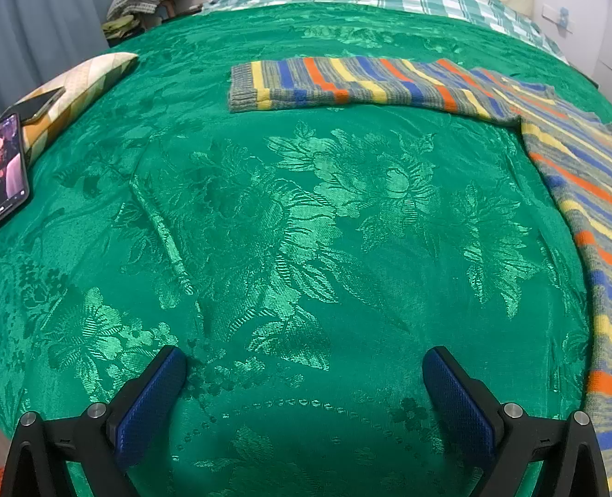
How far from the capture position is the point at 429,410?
0.070 metres

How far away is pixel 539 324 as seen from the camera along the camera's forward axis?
8.0cm

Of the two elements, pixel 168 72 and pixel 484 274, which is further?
pixel 168 72

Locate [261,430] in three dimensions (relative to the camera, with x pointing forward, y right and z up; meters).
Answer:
(0.070, -0.013, -0.053)

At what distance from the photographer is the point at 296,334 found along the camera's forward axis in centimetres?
8.6

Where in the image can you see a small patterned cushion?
(71, 86)

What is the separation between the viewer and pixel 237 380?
7.8 centimetres

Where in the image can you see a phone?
[0, 170]

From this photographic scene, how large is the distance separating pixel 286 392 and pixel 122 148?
0.602 feet

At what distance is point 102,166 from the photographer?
0.482 ft

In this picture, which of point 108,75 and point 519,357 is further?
point 108,75

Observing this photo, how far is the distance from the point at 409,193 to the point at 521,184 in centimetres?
7.6

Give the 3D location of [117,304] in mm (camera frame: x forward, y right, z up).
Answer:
(92, -74, -21)

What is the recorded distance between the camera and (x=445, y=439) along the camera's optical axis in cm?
6.4

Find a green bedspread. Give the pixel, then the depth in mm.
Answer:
(287, 220), 110 mm

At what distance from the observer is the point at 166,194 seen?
0.124 m

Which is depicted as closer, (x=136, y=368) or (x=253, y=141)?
(x=136, y=368)

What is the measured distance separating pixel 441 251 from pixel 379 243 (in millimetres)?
25

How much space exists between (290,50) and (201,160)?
192 mm

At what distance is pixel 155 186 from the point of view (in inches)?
5.02
